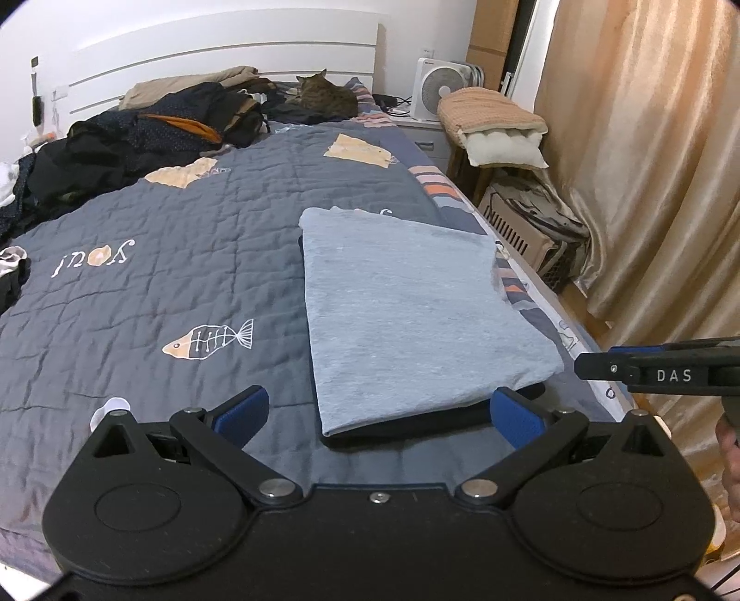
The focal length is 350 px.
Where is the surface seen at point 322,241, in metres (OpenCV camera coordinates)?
(-0.075, -0.085, 0.445)

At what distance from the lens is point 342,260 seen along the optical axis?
0.44 meters

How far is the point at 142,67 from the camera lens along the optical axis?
1.12 m

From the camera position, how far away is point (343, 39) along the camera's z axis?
1.35m

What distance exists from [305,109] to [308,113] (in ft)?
0.15

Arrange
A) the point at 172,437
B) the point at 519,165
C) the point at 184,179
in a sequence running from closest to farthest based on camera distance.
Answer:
the point at 172,437 < the point at 184,179 < the point at 519,165

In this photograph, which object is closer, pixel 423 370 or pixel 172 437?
pixel 172 437

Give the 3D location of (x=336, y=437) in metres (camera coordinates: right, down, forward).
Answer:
(-0.045, 0.138, 0.348)

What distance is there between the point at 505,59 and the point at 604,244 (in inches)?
41.09

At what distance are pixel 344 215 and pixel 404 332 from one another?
212 mm

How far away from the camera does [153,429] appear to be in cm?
7.8

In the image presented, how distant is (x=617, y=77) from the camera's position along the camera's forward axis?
750 mm

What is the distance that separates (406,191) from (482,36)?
1315 mm

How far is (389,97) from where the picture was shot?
65.21 inches

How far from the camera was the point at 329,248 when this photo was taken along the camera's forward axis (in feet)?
1.45

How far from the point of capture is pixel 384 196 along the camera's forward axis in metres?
0.76

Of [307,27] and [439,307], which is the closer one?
[439,307]

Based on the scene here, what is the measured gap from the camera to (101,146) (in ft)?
2.16

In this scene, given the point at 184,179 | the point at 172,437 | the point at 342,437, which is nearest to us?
the point at 172,437

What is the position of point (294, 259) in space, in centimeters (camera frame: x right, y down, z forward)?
(-14.1, -7.8, 55.7)

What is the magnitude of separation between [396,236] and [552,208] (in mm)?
992

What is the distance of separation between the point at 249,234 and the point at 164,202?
11.72 inches

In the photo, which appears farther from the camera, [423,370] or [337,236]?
[337,236]
